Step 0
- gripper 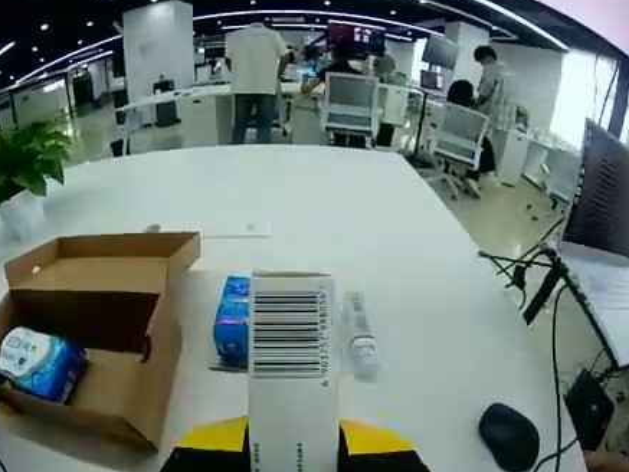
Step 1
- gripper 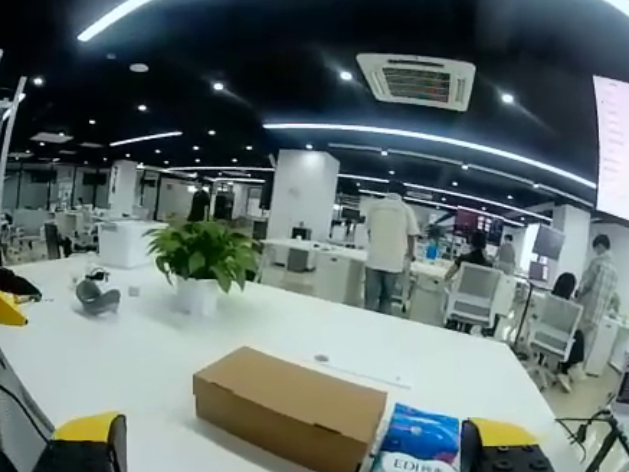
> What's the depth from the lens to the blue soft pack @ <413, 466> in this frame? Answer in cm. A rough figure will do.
31 centimetres
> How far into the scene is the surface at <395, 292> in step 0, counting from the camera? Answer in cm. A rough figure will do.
46 centimetres
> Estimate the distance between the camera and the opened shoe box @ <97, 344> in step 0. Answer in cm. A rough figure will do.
32 centimetres
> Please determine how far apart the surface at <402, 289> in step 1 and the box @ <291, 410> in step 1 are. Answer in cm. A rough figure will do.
297 centimetres
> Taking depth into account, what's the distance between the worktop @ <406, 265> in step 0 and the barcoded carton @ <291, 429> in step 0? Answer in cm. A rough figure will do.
48 centimetres
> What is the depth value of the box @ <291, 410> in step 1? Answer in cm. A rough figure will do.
38 centimetres
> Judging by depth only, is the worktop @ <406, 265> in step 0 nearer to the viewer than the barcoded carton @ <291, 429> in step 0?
no
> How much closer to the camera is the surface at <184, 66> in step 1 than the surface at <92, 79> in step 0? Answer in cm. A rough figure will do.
145 centimetres
